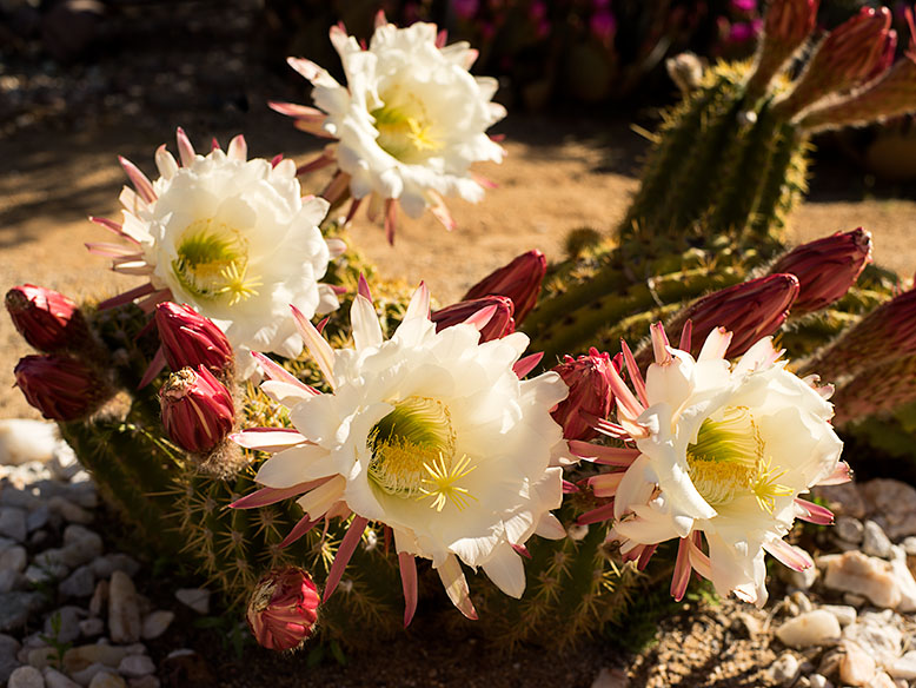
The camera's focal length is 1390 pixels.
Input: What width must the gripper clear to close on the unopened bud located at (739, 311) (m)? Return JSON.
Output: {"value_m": 0.031}
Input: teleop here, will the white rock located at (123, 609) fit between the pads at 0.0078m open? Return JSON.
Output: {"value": false}
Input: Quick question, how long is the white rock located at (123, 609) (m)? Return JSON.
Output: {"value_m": 0.043}
